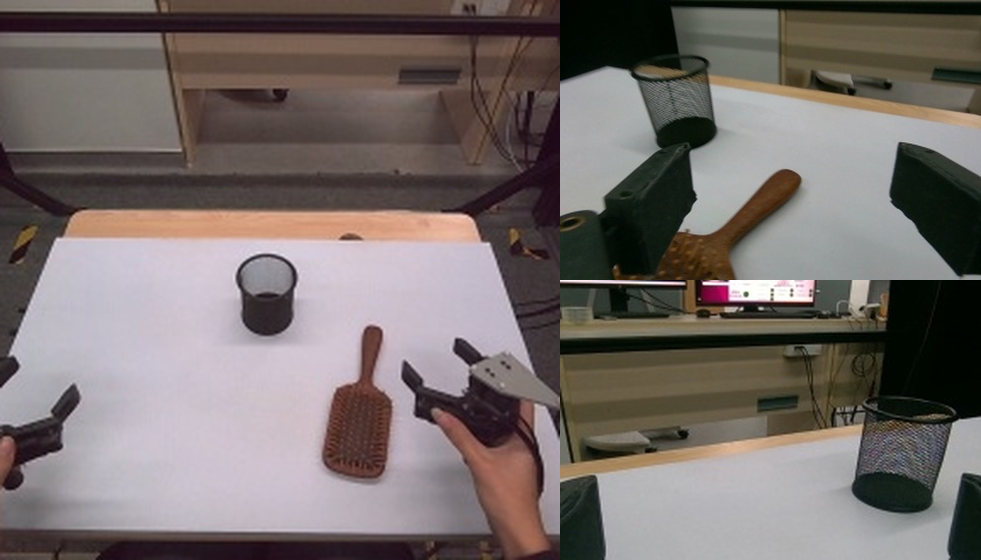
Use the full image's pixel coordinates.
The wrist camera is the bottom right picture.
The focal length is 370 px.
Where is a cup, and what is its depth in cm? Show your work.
Location: (903, 455)
Edge pixels: (861, 446), (943, 462)
Apparent size = sqrt((943 - 861)**2 + (462 - 446)**2) = 84 px
Actual size ~ 7.8 cm
Distance = focal length * actual size / apparent size = 370 * 7.8 / 84 = 34.4 cm
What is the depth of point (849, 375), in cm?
179.3
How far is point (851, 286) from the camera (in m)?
4.535
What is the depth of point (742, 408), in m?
1.660
